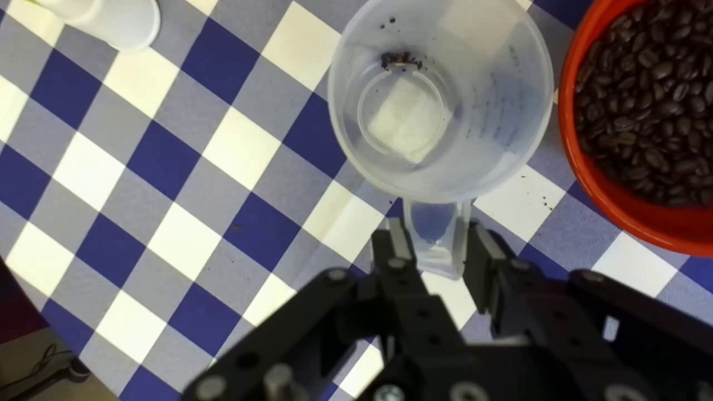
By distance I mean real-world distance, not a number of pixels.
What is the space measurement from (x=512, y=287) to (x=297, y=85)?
21.2 centimetres

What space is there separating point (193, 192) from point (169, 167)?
25 mm

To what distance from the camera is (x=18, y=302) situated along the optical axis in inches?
22.89

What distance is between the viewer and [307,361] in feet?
0.324

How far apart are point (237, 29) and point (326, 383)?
24.8cm

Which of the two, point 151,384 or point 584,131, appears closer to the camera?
point 584,131

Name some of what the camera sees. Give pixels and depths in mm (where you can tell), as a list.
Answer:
- clear jug [502,84]
- red bowl [641,223]: 216 mm

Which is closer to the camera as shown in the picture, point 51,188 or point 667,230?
point 667,230

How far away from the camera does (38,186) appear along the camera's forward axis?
12.13 inches

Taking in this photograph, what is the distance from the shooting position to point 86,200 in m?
0.305

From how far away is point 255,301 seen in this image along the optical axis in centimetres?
30.0

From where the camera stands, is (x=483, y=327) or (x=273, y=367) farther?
(x=483, y=327)

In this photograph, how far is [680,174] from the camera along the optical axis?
0.242 meters

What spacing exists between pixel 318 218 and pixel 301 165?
39mm

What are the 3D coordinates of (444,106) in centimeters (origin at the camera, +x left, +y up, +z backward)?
(-5.3, 5.7, -24.8)

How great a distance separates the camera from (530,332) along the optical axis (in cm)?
9.4

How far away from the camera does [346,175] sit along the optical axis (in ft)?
0.928

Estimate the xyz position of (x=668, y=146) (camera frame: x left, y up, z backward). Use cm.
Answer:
(-18.3, 3.2, -24.1)
